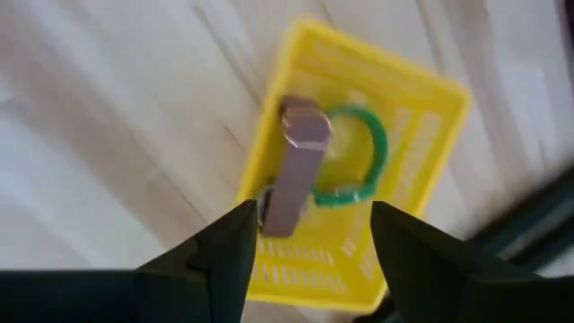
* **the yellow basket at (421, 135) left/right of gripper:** right
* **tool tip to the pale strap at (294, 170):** 6 cm
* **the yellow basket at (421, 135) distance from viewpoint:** 19 cm
